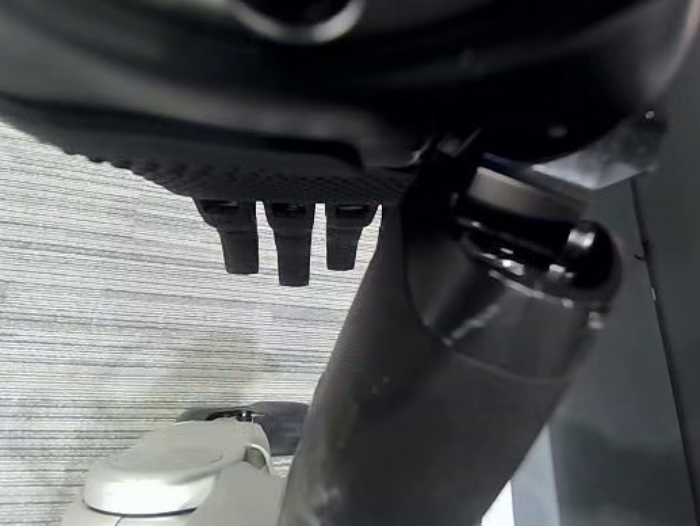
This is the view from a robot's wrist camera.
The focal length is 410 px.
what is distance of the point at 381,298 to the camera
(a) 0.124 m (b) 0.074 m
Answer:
(b)
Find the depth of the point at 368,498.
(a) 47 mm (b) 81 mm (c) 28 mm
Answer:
(b)
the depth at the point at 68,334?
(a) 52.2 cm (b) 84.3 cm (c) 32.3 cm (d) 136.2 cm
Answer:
(a)
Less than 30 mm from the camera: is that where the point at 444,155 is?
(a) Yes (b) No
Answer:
(b)
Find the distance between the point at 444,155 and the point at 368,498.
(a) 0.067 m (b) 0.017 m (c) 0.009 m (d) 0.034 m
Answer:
(a)
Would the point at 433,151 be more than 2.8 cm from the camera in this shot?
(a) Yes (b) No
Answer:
(a)
